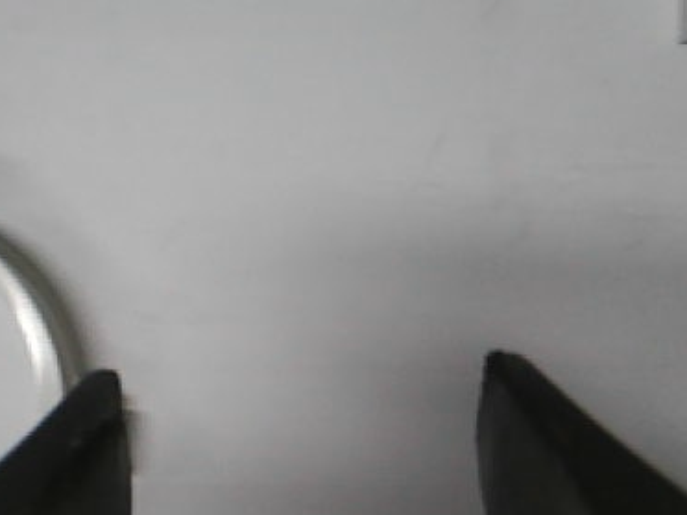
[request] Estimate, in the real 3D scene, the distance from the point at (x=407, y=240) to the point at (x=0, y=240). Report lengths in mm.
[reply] ~113 millimeters.
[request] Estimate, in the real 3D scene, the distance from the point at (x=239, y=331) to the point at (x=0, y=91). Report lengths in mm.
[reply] ~96 millimeters.
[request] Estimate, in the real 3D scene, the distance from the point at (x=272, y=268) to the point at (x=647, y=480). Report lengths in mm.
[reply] ~173 millimeters.
